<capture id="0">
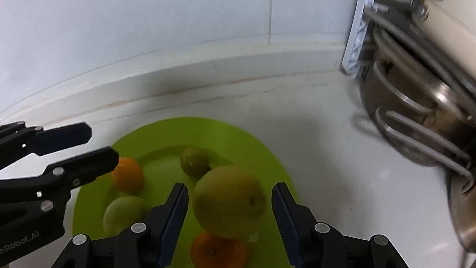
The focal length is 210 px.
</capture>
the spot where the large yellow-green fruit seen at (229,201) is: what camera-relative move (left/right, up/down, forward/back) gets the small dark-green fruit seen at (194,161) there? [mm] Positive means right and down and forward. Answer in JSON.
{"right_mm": 33, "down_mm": 4, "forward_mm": -97}
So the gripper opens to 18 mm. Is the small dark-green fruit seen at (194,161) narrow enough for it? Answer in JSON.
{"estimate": false}
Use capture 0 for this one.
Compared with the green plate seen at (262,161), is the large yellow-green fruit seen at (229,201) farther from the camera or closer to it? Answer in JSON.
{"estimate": "closer"}
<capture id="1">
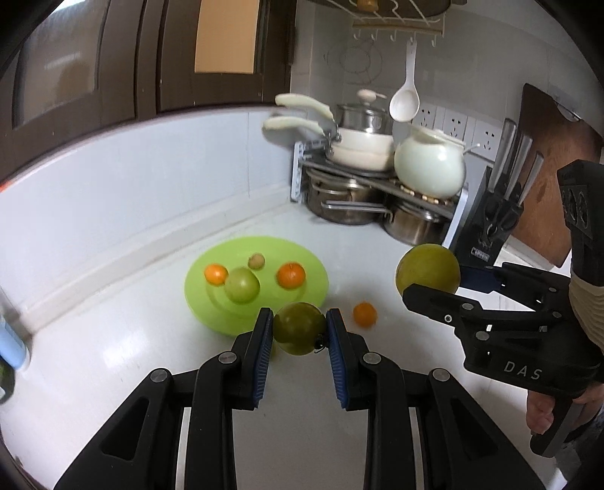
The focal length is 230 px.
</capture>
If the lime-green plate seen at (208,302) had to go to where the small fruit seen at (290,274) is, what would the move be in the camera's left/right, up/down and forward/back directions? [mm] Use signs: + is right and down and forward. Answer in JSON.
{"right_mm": 117, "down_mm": -39, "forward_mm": 29}
